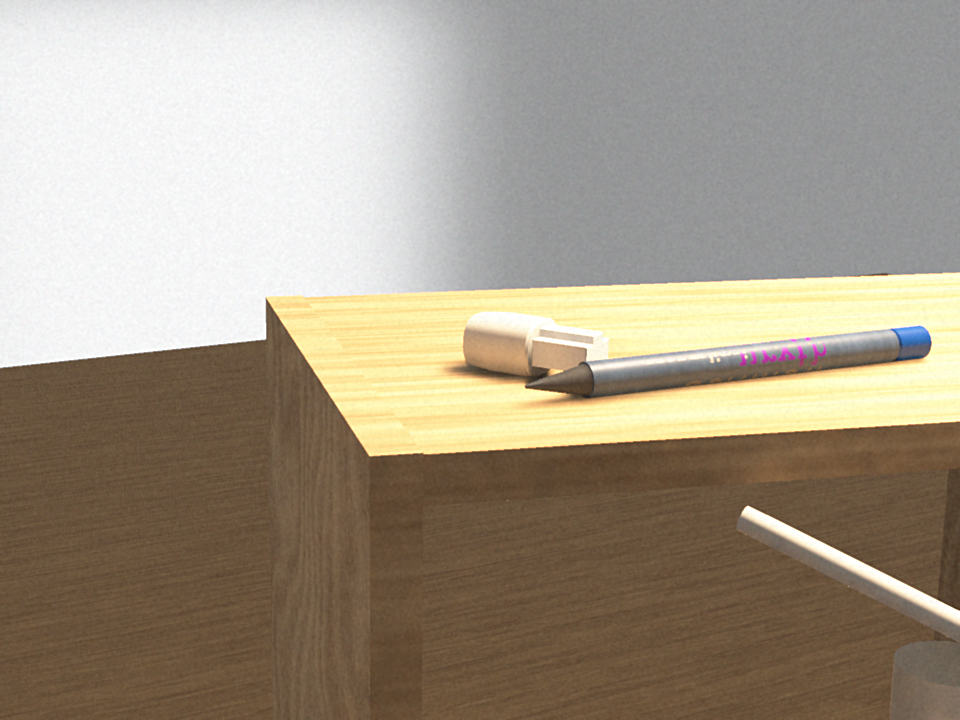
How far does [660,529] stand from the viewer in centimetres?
351.7

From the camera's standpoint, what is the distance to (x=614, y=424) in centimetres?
35.5

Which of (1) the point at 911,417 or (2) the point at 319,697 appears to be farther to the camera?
(2) the point at 319,697

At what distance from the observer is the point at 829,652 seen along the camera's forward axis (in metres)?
2.890

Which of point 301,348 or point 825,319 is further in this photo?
point 825,319

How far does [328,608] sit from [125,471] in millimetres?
3576

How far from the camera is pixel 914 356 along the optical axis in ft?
1.362

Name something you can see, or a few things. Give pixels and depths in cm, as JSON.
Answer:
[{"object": "pen", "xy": [737, 362], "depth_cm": 38.9}]

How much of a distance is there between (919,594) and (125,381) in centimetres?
451.6

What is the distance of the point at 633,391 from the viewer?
0.378 metres

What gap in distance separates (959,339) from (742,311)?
6.4 cm

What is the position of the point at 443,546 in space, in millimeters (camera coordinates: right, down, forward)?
(-77, 394, 3394)

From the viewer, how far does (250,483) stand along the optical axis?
12.435 feet

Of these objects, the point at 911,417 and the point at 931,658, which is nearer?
the point at 911,417

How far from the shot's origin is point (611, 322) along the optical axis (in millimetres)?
458

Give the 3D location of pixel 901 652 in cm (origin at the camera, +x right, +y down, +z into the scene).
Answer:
(11.5, 8.0, 44.0)

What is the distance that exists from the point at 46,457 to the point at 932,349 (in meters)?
3.740

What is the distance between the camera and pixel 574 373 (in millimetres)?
371
